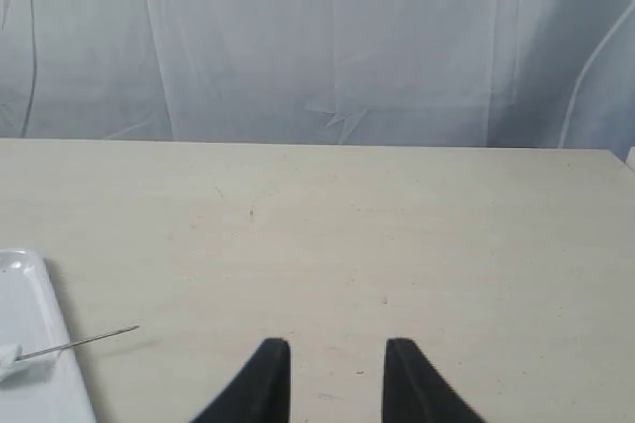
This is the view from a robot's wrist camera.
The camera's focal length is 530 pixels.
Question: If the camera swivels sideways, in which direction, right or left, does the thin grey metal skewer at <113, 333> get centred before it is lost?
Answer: left

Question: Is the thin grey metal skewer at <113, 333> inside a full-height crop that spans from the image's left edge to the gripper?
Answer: yes

